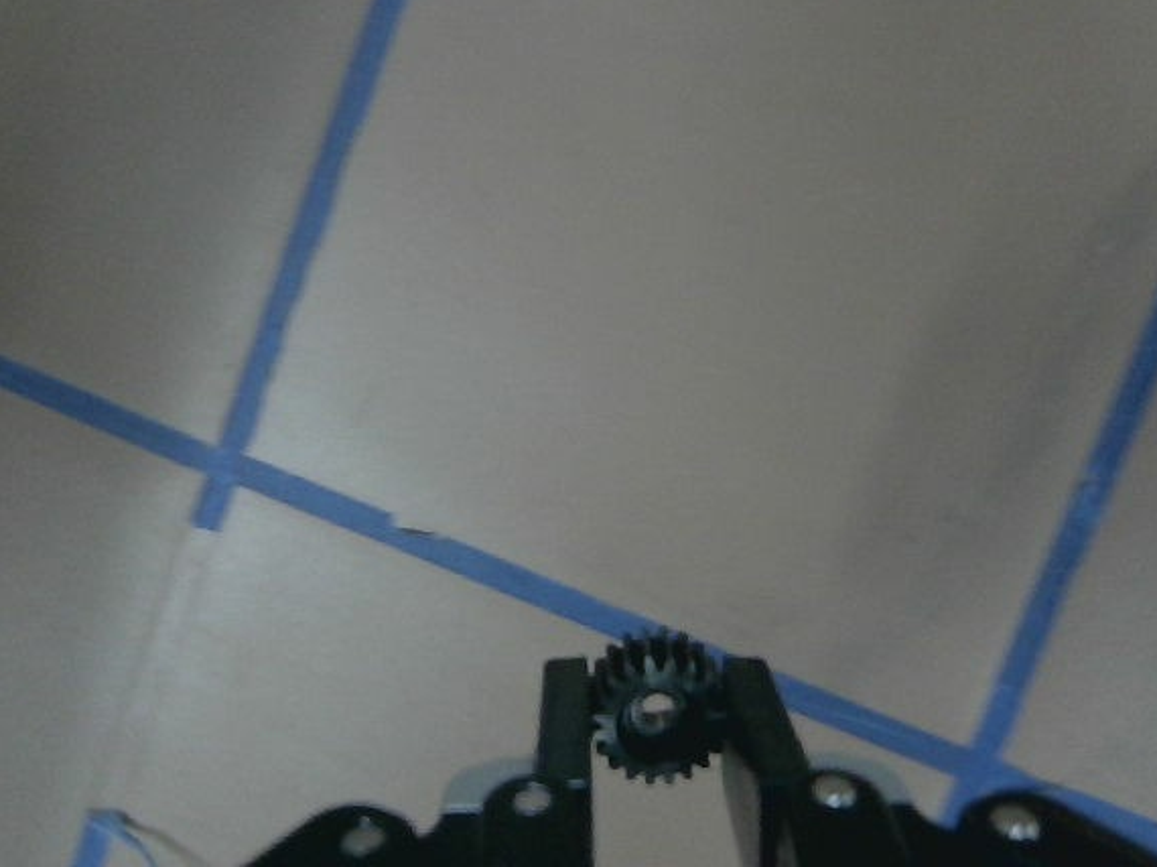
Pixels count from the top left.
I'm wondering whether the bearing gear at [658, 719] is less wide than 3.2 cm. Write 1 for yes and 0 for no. 1
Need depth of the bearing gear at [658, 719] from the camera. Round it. 0.14 m
